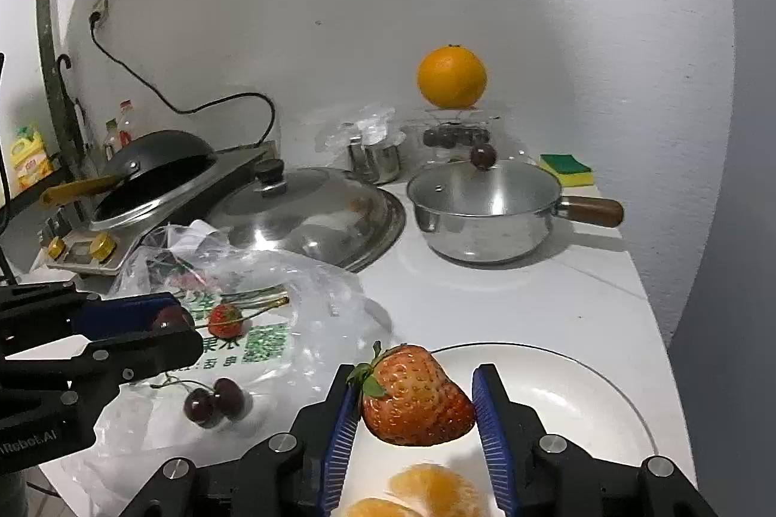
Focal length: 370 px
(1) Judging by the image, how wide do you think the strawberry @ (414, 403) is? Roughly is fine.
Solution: approx. 3 centimeters
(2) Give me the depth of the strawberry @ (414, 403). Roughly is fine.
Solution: approx. 10 centimeters
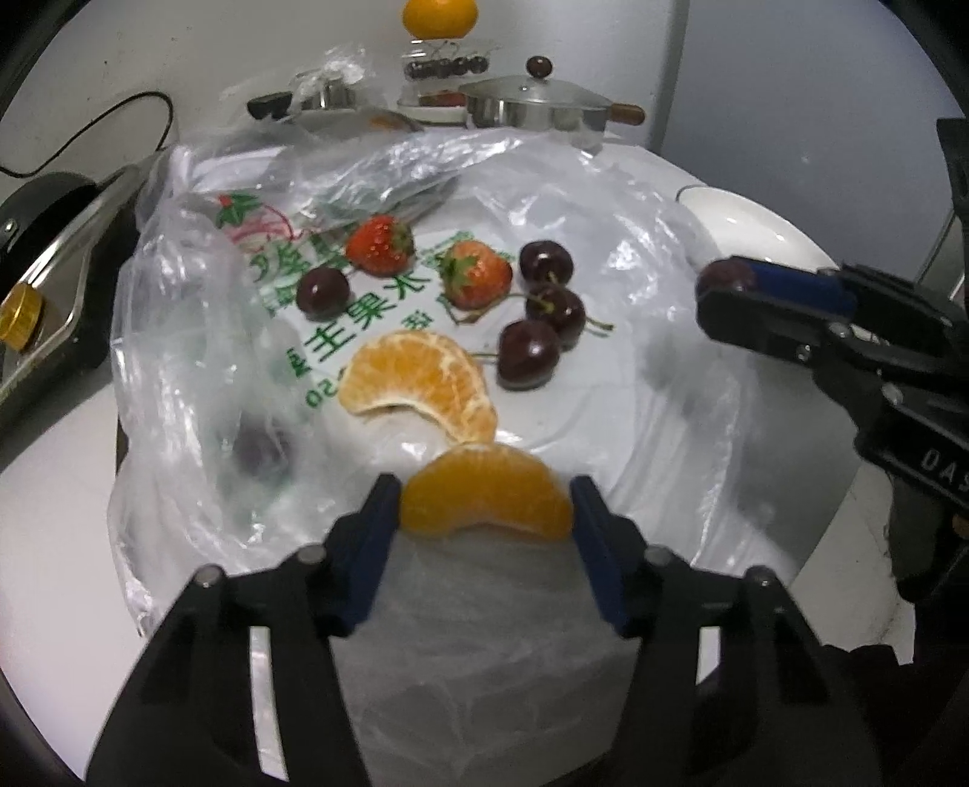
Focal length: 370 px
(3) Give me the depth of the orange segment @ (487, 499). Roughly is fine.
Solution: approx. 11 centimeters
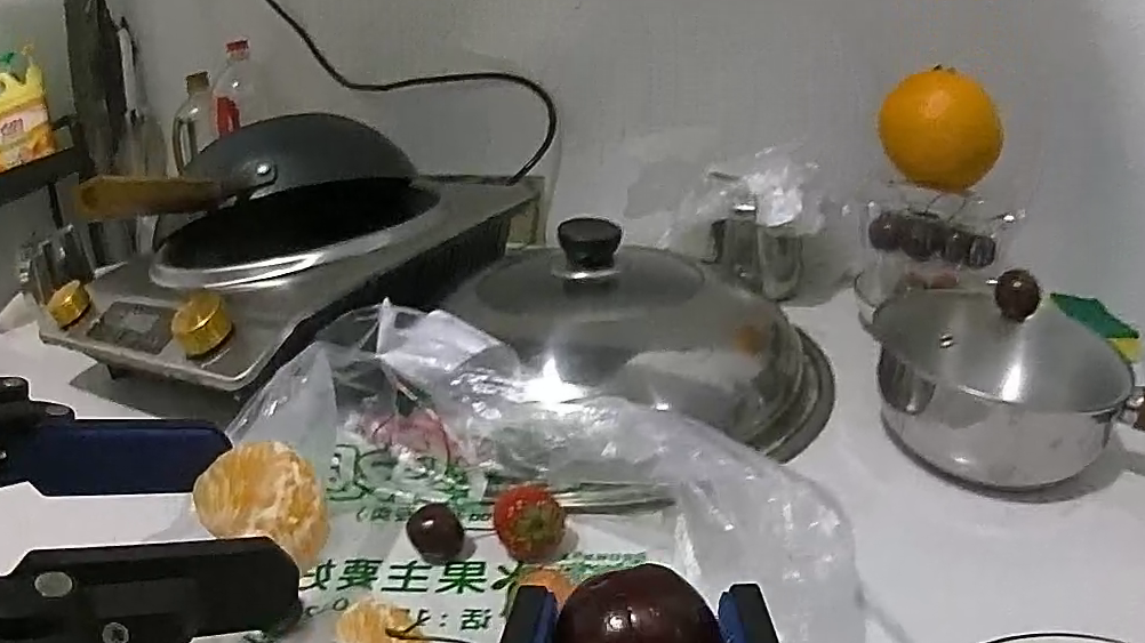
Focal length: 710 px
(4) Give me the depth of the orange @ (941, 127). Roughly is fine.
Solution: approx. 42 centimeters
